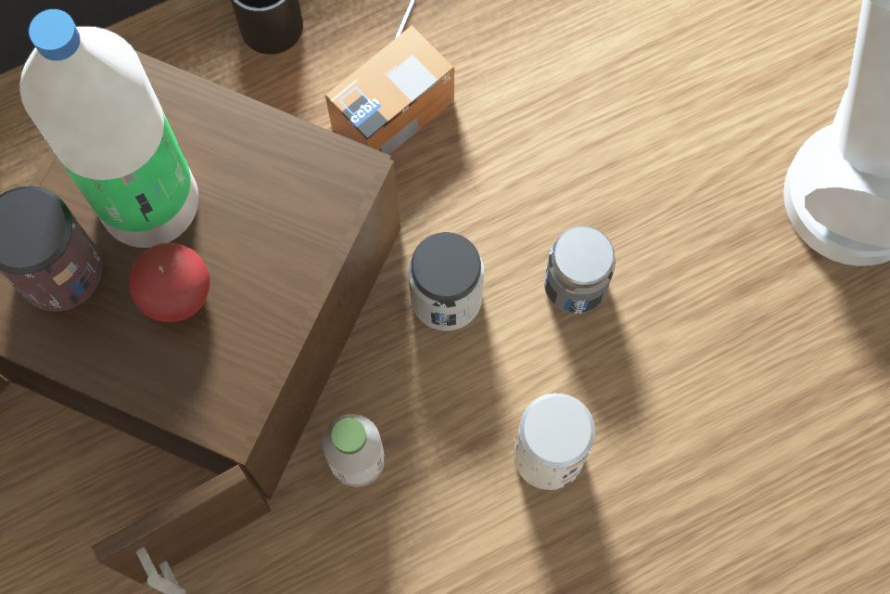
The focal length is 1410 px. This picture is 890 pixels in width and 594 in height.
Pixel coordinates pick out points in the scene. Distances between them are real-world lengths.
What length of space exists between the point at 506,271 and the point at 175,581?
1.418ft

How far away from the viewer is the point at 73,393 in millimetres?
1351

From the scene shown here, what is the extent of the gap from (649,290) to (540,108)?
0.730ft

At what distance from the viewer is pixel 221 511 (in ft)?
3.99

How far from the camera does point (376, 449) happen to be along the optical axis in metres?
1.26

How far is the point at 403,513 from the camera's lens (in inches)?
52.12

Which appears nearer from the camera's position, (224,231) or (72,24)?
(72,24)

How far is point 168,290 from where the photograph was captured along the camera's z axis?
114.7 cm

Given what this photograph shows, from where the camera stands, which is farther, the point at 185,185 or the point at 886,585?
the point at 886,585

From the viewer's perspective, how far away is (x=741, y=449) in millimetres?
1340

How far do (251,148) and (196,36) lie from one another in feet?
0.92

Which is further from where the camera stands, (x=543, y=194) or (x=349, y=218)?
(x=543, y=194)

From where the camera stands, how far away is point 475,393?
135.8cm

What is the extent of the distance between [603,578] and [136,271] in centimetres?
51.1

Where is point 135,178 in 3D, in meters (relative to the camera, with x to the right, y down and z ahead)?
(-0.238, -0.091, 1.084)

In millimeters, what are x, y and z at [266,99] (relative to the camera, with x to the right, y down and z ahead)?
(-184, -203, 1452)

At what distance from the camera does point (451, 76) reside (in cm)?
138.9
